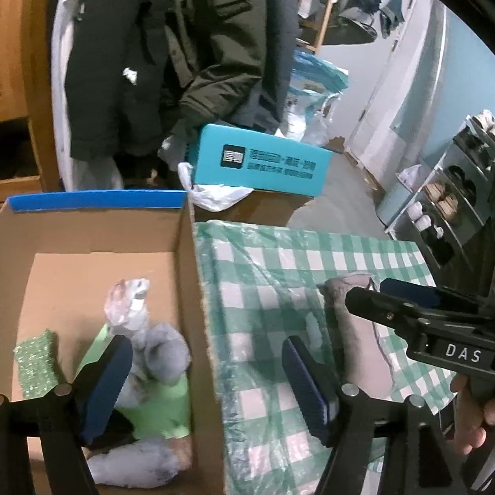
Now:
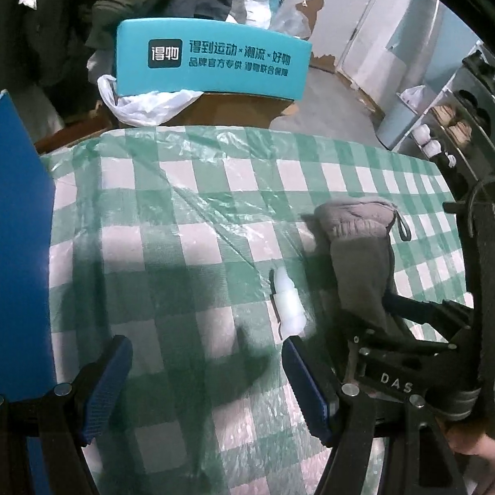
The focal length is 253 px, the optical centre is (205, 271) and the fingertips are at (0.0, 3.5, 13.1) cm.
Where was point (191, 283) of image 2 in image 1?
[265, 318]
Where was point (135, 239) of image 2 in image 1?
[237, 291]
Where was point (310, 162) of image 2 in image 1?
[325, 251]
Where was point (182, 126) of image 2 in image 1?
[255, 225]
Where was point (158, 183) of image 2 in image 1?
[245, 260]
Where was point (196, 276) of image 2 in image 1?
[267, 315]
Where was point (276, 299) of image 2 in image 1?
[307, 329]
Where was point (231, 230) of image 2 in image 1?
[283, 291]
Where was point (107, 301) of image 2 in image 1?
[227, 322]
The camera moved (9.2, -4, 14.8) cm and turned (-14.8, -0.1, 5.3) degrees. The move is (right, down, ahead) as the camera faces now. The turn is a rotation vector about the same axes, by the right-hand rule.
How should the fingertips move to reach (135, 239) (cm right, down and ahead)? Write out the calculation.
In image 1: (237, 291)
Lens distortion: small
With the camera's turn undone = (237, 291) rotated by (14.8, 0.1, -5.3) degrees = (237, 222)
Disparity in x = 237 - 135 = 102 px
Pixels from centre = 237 - 205 = 32 px
Depth = (focal length * move right - pixels from centre * move ahead) / disparity = (253 * 9.2 - 32 * 14.8) / 102 = (2327.6 - 473.6) / 102 = 1854 / 102 = 18.2 cm
Right of the camera: about -5.2 cm
Down from the camera: about -2.4 cm
Offset = (right, down, depth) - fingertips = (-5.2, -2.4, 18.2) - (0.0, 3.5, 13.1) = (-5.2, -5.9, 5.1) cm
Would closing now pinch that exact spot? no
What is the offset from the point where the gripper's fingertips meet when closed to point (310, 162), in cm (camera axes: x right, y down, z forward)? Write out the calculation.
In image 1: (325, 251)
Lens distortion: too large to triangulate
Depth: about 24.0 cm
Right of the camera: about 11.4 cm
Down from the camera: about -11.9 cm
Offset = (right, down, depth) - fingertips = (11.4, -11.9, 24.0) - (0.0, 3.5, 13.1) = (11.4, -15.4, 10.9) cm
Would closing now pinch that exact spot? no
